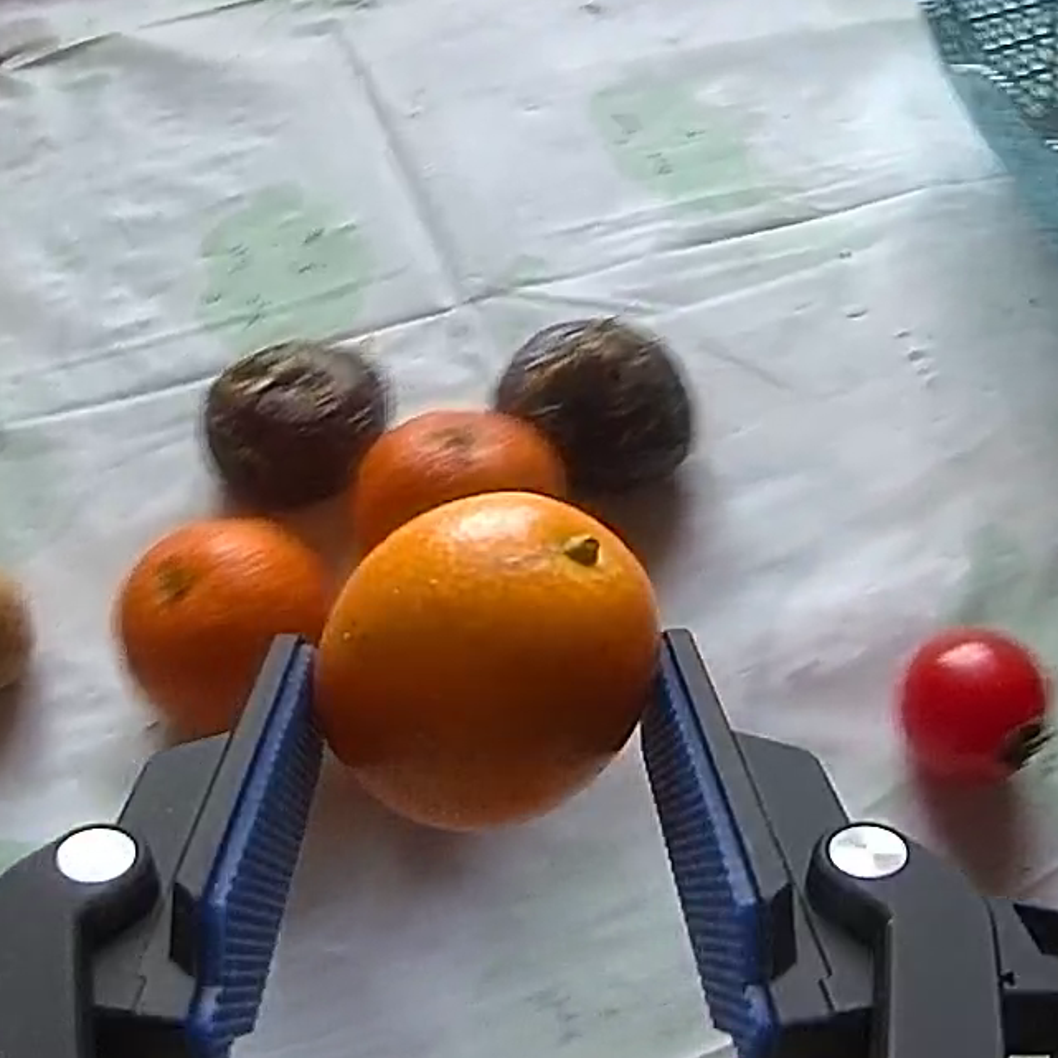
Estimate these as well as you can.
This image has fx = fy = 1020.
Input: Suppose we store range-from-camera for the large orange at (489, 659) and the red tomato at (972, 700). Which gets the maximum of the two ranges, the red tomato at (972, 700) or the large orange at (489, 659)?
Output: The red tomato.
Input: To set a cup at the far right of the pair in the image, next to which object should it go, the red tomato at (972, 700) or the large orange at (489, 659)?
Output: The red tomato.
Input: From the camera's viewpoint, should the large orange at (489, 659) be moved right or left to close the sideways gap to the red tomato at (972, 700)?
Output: Right.
